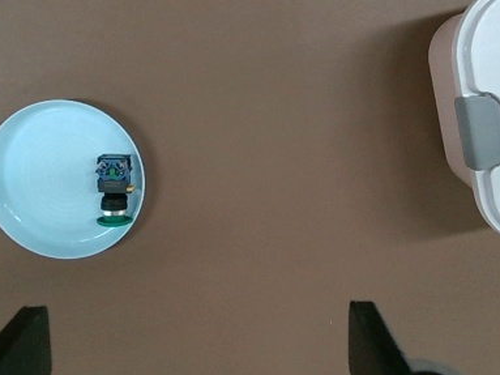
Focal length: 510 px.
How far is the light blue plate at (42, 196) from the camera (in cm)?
59.1
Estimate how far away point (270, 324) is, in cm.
61.6
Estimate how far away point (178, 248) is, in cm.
60.3
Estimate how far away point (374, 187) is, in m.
0.593
